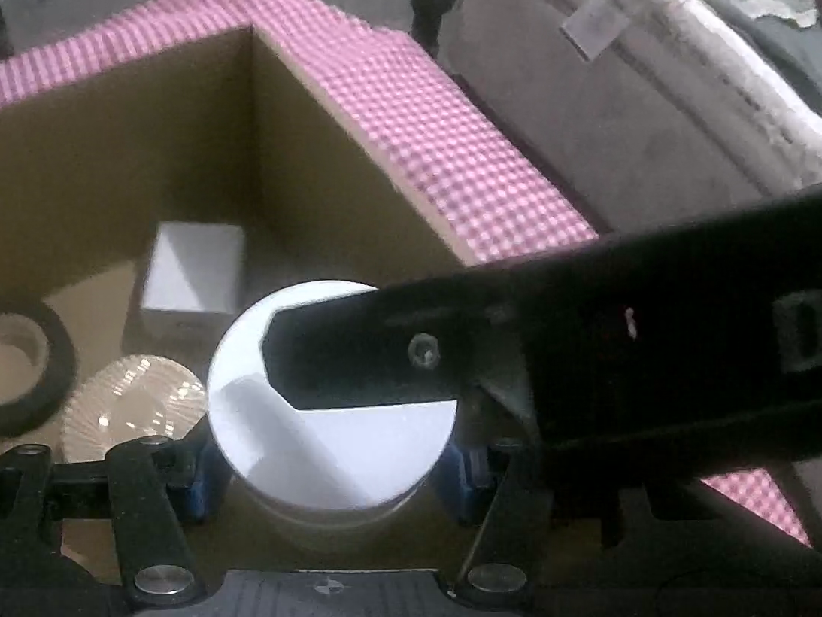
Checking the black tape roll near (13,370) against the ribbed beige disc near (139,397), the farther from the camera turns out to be the black tape roll.
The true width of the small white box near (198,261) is 0.041 m.
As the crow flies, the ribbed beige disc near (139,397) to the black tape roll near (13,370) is 0.086 m.
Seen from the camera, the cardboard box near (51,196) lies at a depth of 0.216 m.
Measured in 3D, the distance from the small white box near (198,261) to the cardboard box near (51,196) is 0.071 m.
